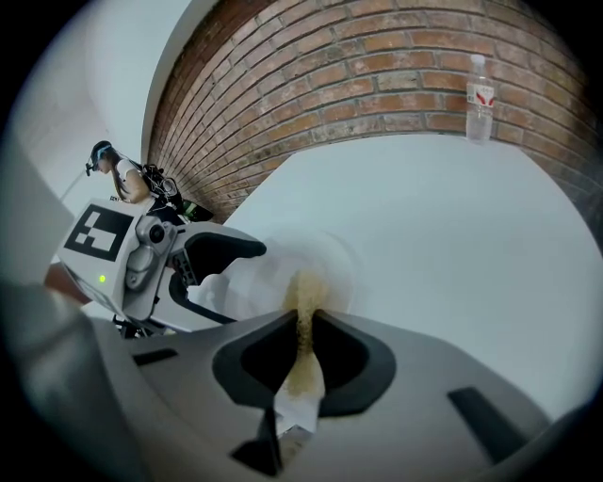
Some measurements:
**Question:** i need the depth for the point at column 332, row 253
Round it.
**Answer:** 16 cm.

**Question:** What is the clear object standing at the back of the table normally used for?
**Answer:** Holding a drink

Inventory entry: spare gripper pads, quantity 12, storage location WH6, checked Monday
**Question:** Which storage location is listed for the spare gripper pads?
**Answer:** WH6

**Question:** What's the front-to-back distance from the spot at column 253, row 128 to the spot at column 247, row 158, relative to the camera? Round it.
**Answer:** 15 cm.

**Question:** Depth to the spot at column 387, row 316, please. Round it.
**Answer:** 10 cm.

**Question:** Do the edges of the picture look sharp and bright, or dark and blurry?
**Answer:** Dark and blurry

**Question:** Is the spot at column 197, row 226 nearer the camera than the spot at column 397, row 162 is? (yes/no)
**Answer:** Yes.

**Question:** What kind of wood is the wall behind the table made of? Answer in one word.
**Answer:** Brick

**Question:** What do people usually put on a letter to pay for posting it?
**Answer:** A postage stamp

